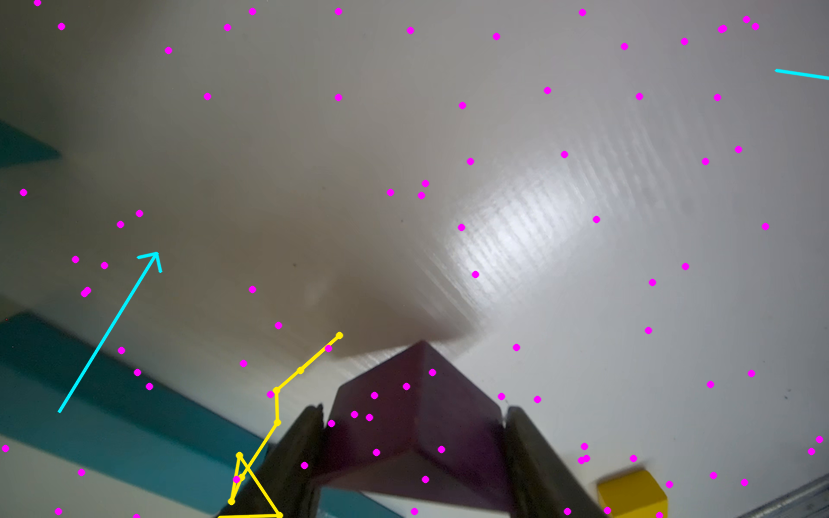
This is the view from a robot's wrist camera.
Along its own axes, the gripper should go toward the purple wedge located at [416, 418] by 0 cm to the right and 3 cm up.
